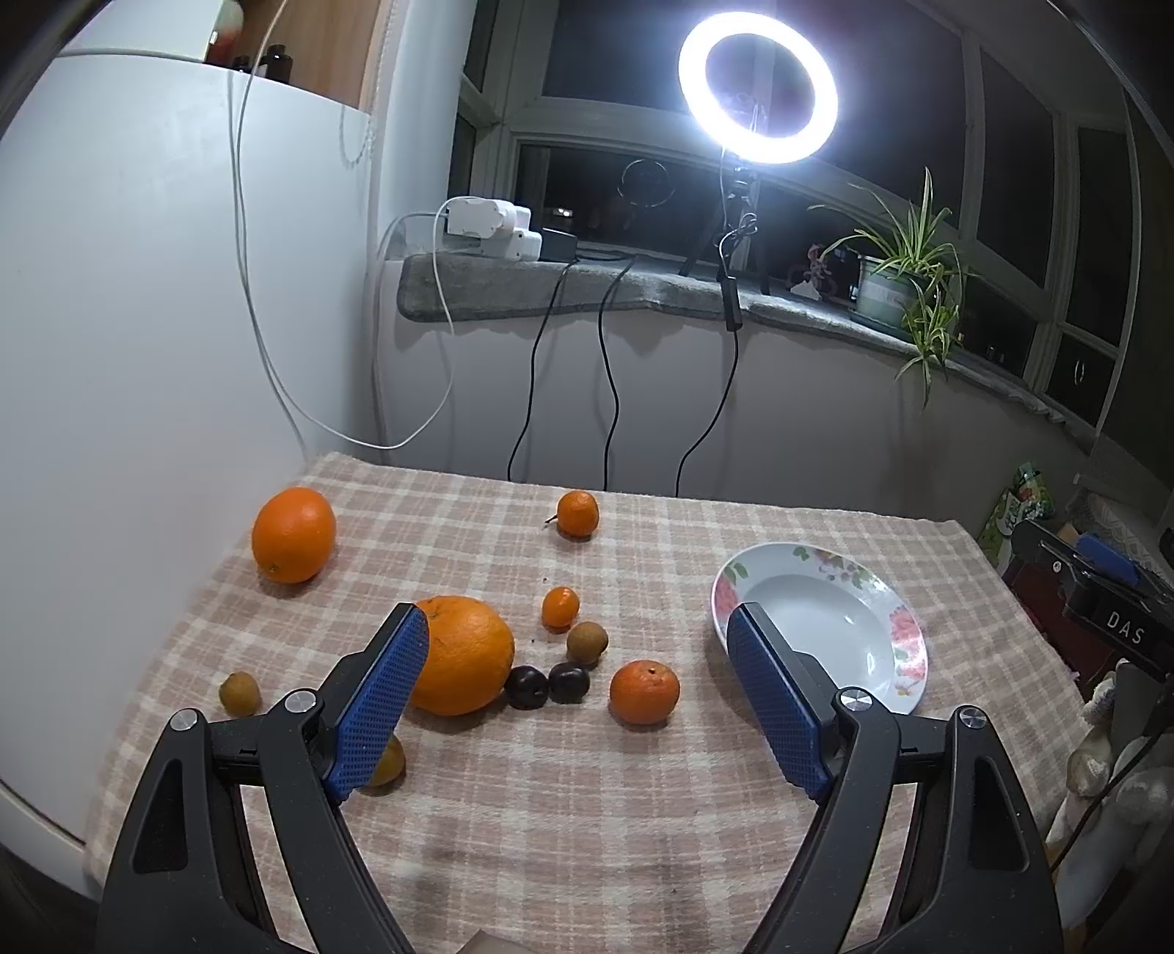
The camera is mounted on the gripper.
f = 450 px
(1) In the camera's view, which way would the mandarin @ (644, 692) need to slide to line up with the large orange @ (465, 664): left or right?
Solution: left
(2) If the large orange @ (465, 664) slid into the mandarin @ (644, 692), which way would the mandarin @ (644, 692) get knocked from the camera's view, left or right?
Solution: right
(3) If paint floods the photo upward from the bottom, does the stemmed tangerine @ (577, 514) stay clear of it longer than the mandarin @ (644, 692)?
Solution: yes
